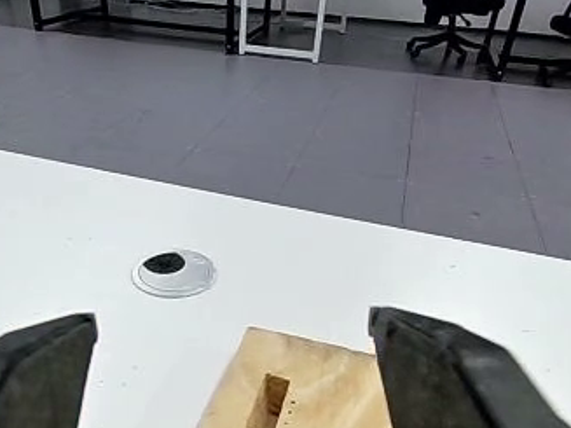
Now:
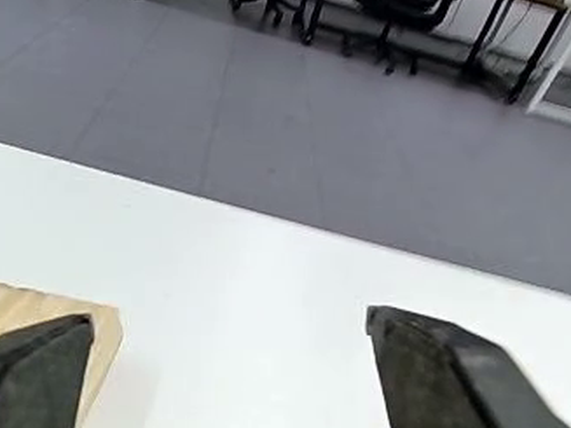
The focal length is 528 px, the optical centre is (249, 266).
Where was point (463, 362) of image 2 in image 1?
on the gripper
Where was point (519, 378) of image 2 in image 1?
on the gripper
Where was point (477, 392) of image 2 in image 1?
on the gripper
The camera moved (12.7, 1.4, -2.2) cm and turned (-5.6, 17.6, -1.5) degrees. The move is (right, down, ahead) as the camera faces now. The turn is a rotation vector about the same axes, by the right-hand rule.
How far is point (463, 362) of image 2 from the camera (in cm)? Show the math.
Same point in image 1: it moves with the camera, so can't triangulate
Depth by eye ≈ 7.0 cm
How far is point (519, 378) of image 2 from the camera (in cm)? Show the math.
Same point in image 1: it moves with the camera, so can't triangulate
Depth by eye ≈ 6.7 cm
